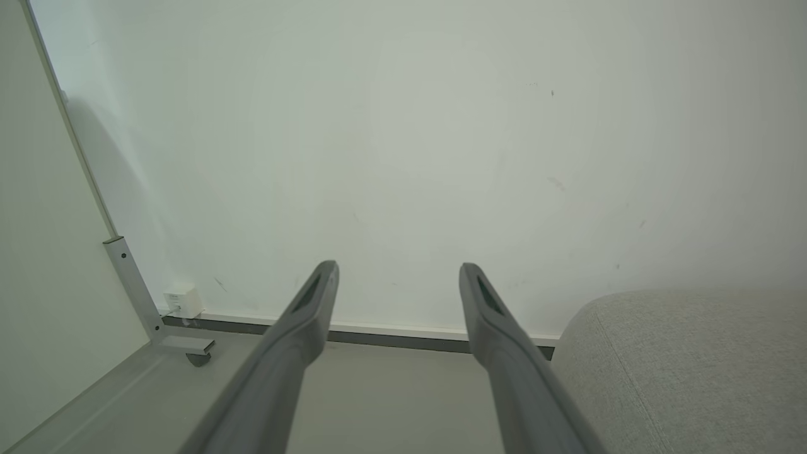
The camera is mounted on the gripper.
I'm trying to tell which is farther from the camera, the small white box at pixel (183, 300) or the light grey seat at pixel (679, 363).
the small white box
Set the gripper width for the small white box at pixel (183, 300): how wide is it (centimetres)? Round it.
approximately 10 centimetres
